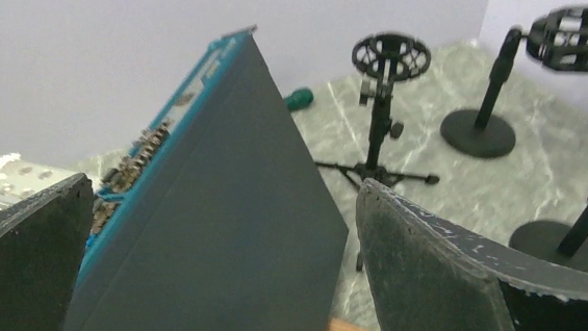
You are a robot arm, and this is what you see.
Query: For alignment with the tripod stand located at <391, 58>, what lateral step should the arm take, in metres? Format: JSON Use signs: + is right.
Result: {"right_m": 0.184}
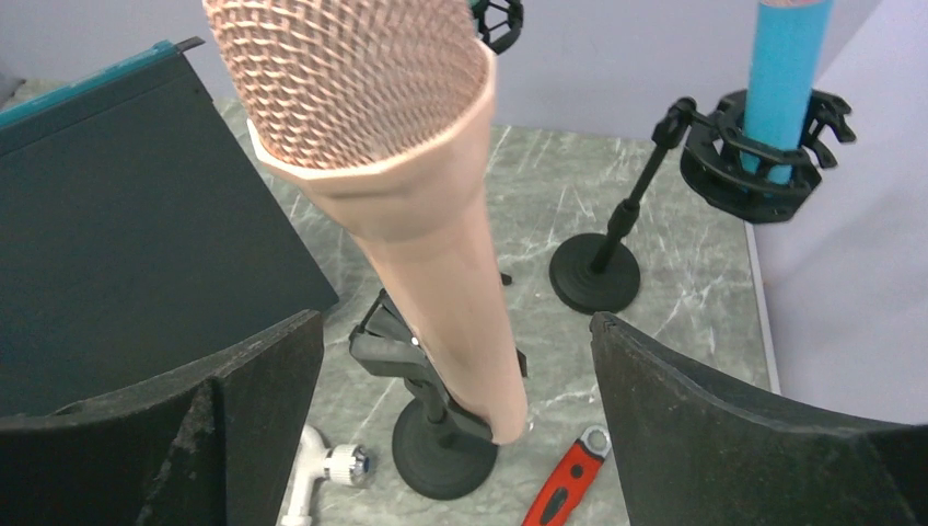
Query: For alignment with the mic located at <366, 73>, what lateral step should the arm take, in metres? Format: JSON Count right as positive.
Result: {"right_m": -0.011}
